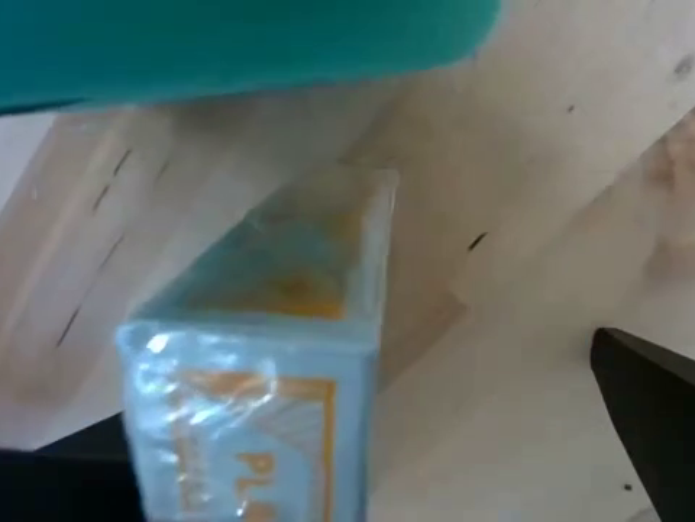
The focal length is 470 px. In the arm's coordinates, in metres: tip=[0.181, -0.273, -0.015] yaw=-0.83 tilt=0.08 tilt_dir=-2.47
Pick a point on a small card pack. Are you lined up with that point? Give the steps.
Small card pack: pixel (254, 377)
Where the gripper would land: (452, 347)
Gap right in the image ≈ -0.026 m
Gap up in the image ≈ 0.033 m, after correcting for the viewing angle (in raw pixels, the point is below the landing spot)
Image right, in the arm's axes = (cos(yaw), sin(yaw)) = (cos(-0.83), sin(-0.83)) = (0.675, -0.738)
Image up, in the arm's axes = (-sin(yaw), cos(yaw)) = (0.738, 0.675)
Move = gap right × image right + gap up × image up = -0.026 × (0.675, -0.738) + 0.033 × (0.738, 0.675) = (0.007, 0.041) m
Goal = tip + move = (0.181, -0.273) + (0.007, 0.041) = (0.188, -0.232) m
Distance to move = √(0.007² + 0.041²) = 0.042 m
Lined up (within 0.02 m)? 0.042 ≥ 0.02, so no
